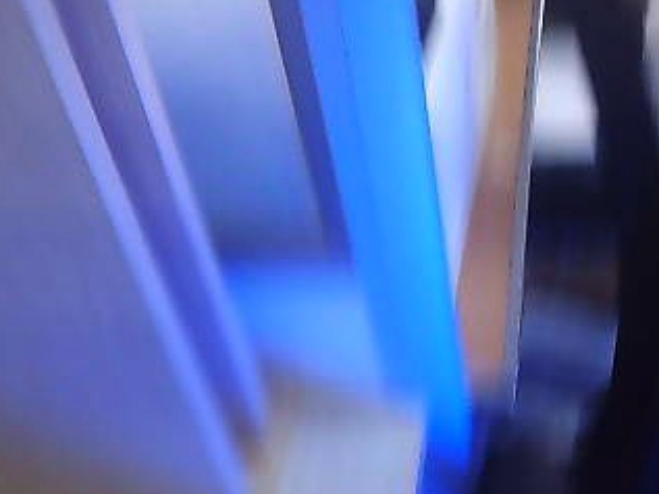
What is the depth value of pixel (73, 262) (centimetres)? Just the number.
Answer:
45.0
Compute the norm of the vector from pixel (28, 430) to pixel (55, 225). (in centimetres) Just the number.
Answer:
18.4
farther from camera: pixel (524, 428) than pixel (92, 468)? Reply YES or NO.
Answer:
YES
